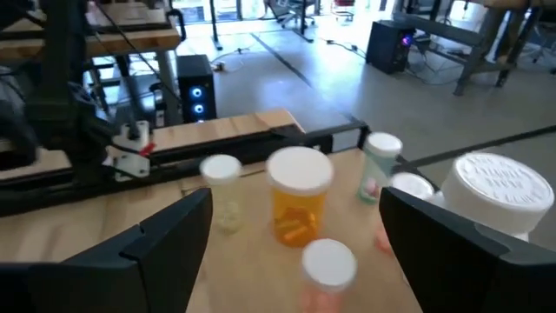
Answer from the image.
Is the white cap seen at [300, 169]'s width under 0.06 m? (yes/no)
yes
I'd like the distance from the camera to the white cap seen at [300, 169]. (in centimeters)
18.9
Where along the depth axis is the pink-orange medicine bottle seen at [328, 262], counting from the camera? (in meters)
0.137
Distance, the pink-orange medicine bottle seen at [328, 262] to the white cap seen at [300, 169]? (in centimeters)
6.7
